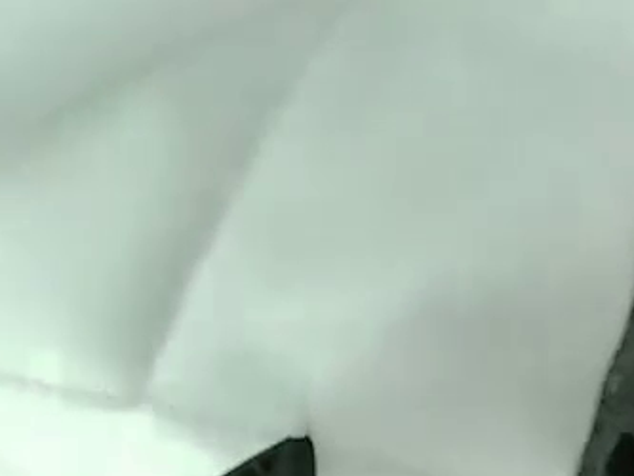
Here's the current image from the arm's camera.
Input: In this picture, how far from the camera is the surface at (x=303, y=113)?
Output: It's 0.112 m away.
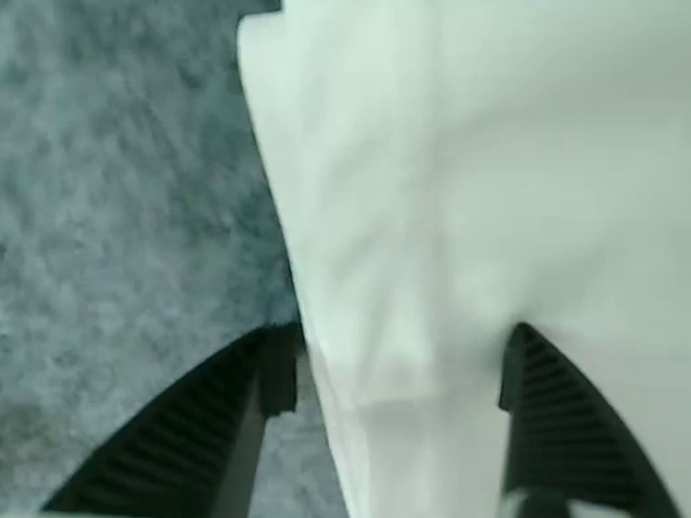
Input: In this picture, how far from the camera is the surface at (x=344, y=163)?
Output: It's 0.095 m away.
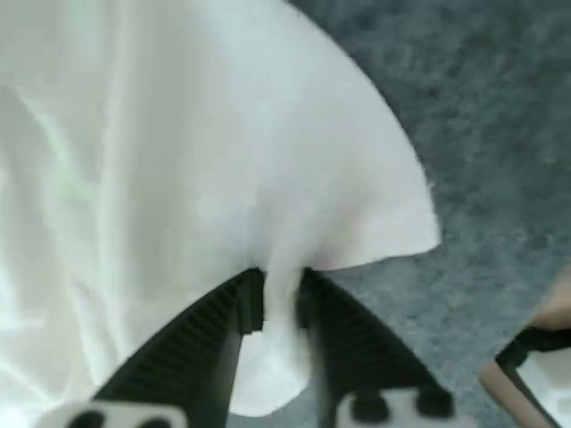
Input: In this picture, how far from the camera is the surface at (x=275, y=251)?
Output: It's 0.135 m away.
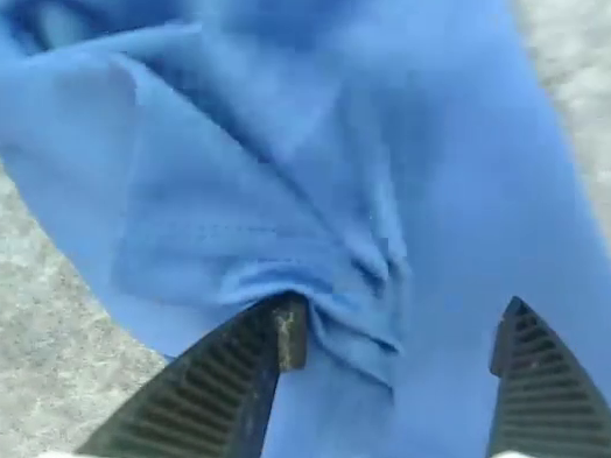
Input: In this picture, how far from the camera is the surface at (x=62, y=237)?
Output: It's 0.132 m away.
